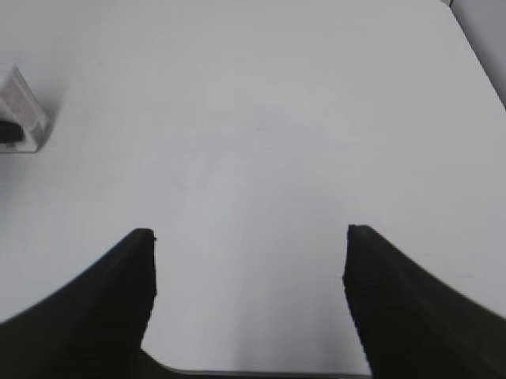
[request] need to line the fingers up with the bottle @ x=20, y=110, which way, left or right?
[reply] left
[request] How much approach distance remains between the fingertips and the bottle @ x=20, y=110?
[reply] 32.4 centimeters
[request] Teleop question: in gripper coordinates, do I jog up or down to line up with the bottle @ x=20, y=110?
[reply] down
